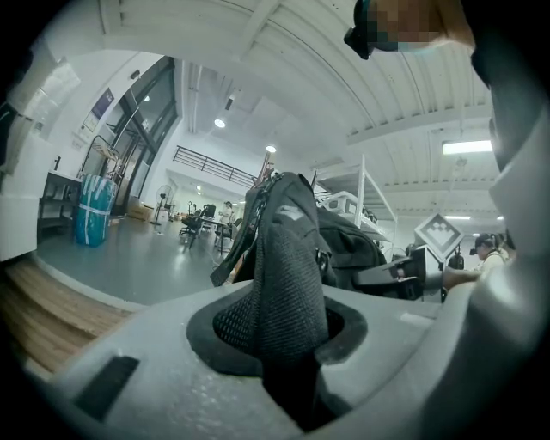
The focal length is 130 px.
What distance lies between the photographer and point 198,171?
5.55 m

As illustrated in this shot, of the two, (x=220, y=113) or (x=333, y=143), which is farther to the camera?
(x=220, y=113)

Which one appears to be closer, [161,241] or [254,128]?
[161,241]

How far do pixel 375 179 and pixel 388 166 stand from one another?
1.916 ft

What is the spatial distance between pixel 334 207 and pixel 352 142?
1448 mm

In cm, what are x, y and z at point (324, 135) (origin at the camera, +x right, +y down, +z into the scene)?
(82.6, -136.5, 186.5)

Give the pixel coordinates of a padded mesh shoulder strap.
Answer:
[283,283]

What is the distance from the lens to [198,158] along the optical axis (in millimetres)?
5445

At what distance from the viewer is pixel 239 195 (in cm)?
681.5

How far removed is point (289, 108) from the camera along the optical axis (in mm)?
1468

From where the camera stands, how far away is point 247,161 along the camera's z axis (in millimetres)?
6872

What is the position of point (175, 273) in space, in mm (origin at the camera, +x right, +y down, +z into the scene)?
(-1426, 815, 1519)

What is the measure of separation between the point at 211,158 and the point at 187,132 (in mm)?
1810

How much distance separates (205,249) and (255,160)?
586.9 cm

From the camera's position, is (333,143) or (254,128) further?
(254,128)

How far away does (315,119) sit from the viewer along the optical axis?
1.61m

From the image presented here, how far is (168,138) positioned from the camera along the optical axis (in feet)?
12.55

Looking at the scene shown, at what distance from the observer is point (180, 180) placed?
5.20 m
